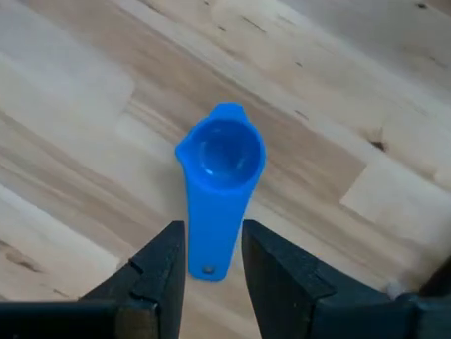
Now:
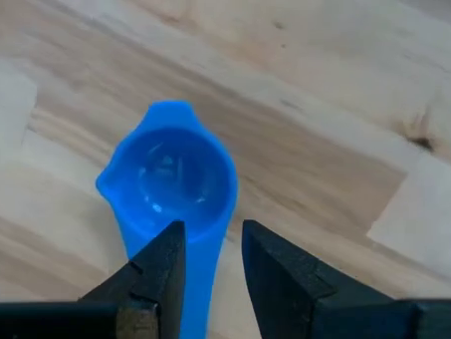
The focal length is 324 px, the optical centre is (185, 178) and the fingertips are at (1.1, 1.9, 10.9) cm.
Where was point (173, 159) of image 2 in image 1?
[225, 140]
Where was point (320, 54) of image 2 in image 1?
[322, 84]
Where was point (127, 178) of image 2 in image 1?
[195, 150]
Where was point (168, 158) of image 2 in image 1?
[222, 139]
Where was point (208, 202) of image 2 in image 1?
[242, 172]
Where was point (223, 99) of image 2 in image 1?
[259, 105]
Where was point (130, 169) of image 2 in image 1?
[197, 143]
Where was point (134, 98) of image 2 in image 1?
[201, 99]
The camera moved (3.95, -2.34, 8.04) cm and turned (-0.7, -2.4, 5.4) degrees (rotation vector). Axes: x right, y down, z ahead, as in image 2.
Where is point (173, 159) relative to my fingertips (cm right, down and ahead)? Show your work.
Same point in image 1: (225, 140)
Lens distortion: small
With the camera's turn undone = (225, 140) rotated by (0.7, 2.4, -5.4) degrees = (235, 131)
Disparity in x = 235 − 173 = 62 px
Pixels from centre = 235 − 185 = 50 px
Depth = (focal length × move right − pixels from centre × move ahead) / disparity = (324 × 3.95 − 50 × 8.04) / 62 = (1279.8 − 402) / 62 = 877.8 / 62 = 14.2 cm
Right of the camera = (x − centre x) × depth / focal length = (173 − 185) × 14.2 / 324 = -0.5 cm
Down from the camera = (y − centre y) × depth / focal length = (159 − 178) × 14.2 / 324 = -0.8 cm
From the fingertips = (right, down, depth) − fingertips = (-0.5, -0.8, 14.2) − (1.1, 1.9, 10.9) = (-1.6, -2.7, 3.3) cm
Would the fingertips close on that exact spot? no
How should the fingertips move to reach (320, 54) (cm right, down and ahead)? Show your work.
Same point in image 1: (322, 84)
Lens distortion: small
With the camera's turn undone = (322, 84) rotated by (0.7, 2.4, -5.4) degrees = (329, 65)
Disparity in y = 65 − 54 = 11 px
Pixels from centre = 65 − 178 = -113 px
Depth = (focal length × move down − pixels from centre × move ahead) / disparity = (324 × (-2.34) − (-113) × 8.04) / 11 = (-758.16 − (-908.52)) / 11 = 150.36 / 11 = 13.7 cm
Right of the camera = (x − centre x) × depth / focal length = (320 − 185) × 13.7 / 324 = 5.7 cm
Down from the camera = (y − centre y) × depth / focal length = (54 − 178) × 13.7 / 324 = -5.2 cm
From the fingertips = (right, down, depth) − fingertips = (5.7, -5.2, 13.7) − (1.1, 1.9, 10.9) = (4.6, -7.1, 2.8) cm
Would the fingertips close on that exact spot? no
